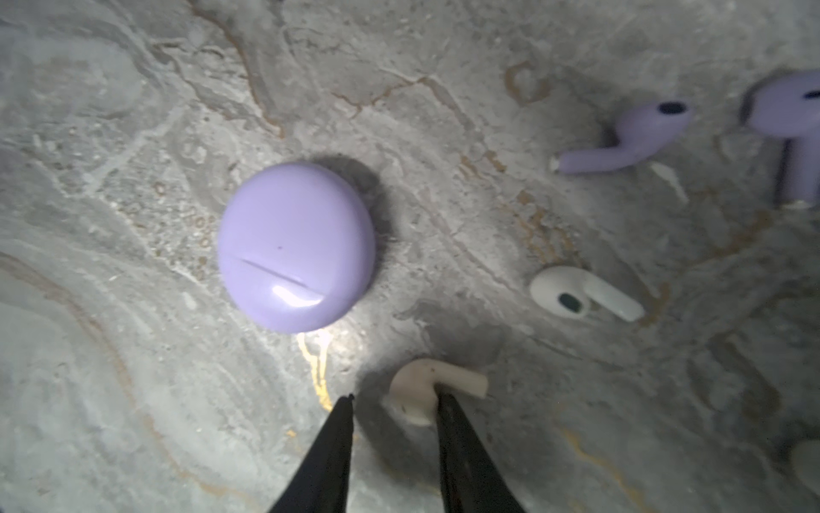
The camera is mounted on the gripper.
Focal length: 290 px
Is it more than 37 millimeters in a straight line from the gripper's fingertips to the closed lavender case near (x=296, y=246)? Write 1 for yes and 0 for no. 1
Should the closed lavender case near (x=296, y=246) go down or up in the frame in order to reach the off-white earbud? Down
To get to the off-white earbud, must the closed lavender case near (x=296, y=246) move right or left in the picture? Right
